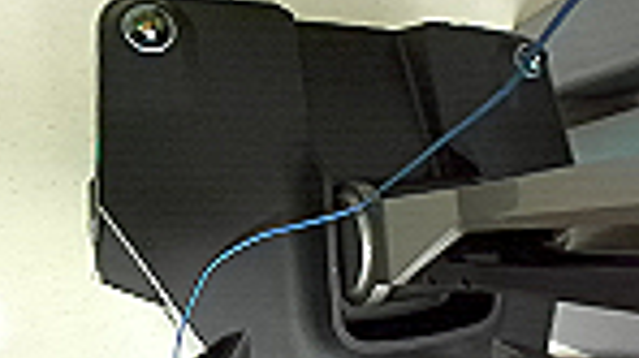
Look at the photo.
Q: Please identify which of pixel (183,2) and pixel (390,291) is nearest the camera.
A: pixel (390,291)
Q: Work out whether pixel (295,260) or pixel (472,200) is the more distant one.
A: pixel (295,260)
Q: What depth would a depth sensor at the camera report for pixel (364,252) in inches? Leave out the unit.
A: 14.2
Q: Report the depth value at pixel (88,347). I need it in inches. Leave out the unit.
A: 23.9
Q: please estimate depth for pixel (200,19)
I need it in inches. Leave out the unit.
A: 17.6
